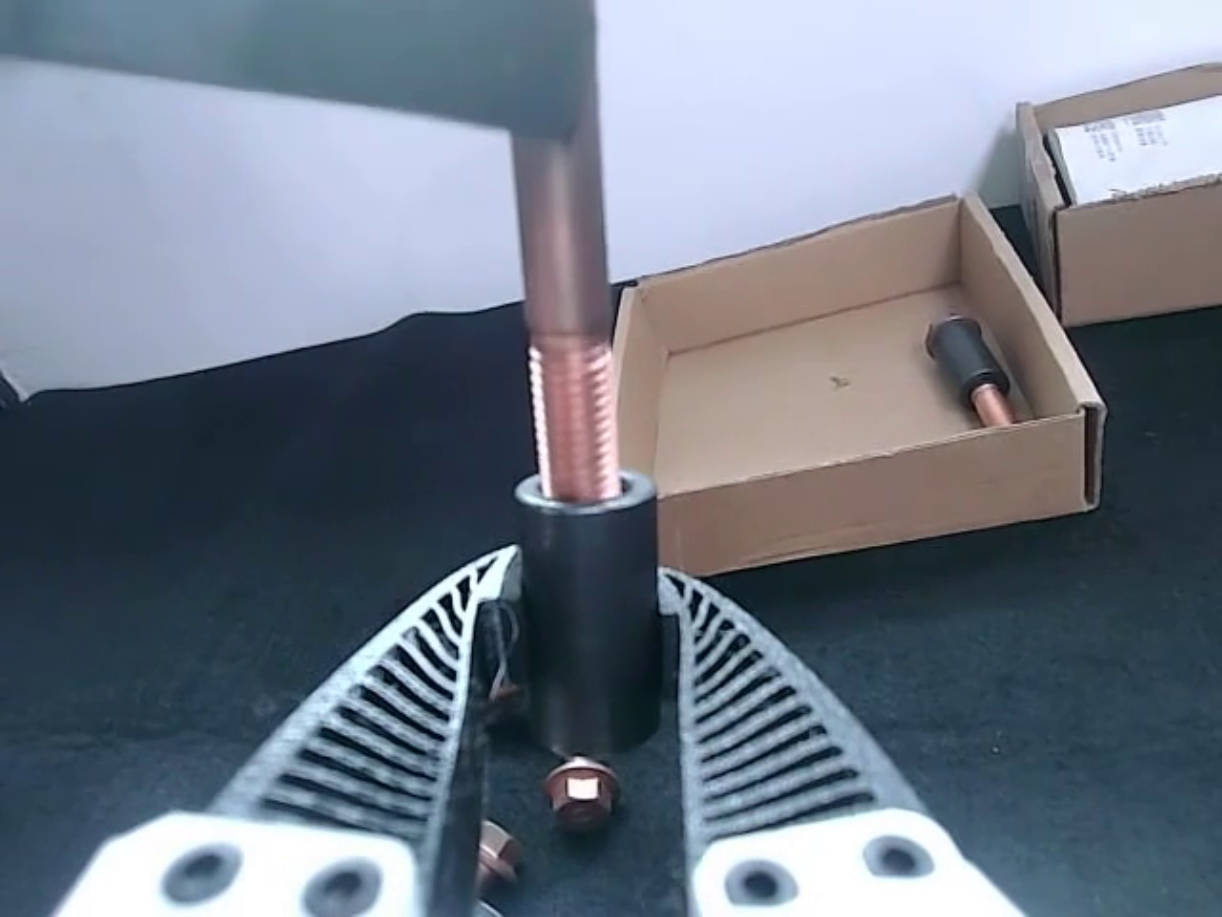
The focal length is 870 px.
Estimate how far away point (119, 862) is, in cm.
7.3
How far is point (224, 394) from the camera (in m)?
0.60
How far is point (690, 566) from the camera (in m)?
0.30
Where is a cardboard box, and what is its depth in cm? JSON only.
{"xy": [791, 419], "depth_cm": 35.3}
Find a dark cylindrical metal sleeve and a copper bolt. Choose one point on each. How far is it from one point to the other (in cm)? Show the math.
Dark cylindrical metal sleeve: at (592, 629), depth ≈ 12.0 cm
Copper bolt: at (583, 788), depth ≈ 23.5 cm
Gap across the image ≈ 6.7 cm
Depth gap = 23.5 - 12.0 = 11.5 cm
Straight-line distance = √(gap across the image² + depth gap²) = √(6.7² + 11.5²) = 13.3 cm
